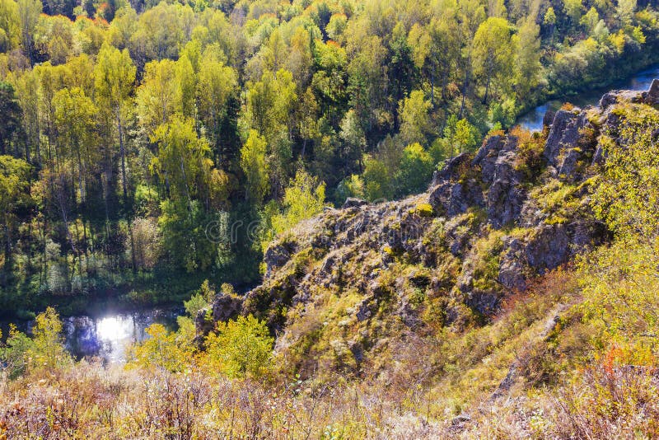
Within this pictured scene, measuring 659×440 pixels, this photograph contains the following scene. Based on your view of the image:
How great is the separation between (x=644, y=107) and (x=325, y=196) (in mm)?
46565

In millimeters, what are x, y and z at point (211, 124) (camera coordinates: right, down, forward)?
(-18280, -14713, 65125)

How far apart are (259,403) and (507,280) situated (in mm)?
13666

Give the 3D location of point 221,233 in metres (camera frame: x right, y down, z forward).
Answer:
(-14.56, 1.83, 56.62)

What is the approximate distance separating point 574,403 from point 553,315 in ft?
26.5

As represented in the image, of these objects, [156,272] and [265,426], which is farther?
[156,272]

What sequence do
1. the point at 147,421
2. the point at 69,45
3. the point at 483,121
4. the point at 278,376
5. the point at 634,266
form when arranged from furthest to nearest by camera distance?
the point at 69,45, the point at 483,121, the point at 278,376, the point at 634,266, the point at 147,421

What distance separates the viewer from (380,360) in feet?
70.0

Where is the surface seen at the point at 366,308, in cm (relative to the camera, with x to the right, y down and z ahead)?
(211, 509, 2420)

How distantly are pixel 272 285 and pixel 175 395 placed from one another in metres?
20.7

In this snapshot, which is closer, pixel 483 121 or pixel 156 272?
pixel 156 272

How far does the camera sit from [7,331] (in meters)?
46.5

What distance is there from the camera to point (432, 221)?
83.8 ft

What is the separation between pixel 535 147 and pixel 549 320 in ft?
34.3

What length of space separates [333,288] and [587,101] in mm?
68479

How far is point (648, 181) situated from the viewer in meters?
13.7

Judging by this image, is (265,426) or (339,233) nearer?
(265,426)

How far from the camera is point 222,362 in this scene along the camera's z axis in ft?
77.5

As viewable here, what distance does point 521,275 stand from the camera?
759 inches

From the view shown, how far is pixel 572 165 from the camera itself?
66.8 ft

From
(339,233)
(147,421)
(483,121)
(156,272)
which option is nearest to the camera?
(147,421)

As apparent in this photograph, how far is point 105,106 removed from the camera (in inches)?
2338

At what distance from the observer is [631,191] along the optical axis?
13836 mm
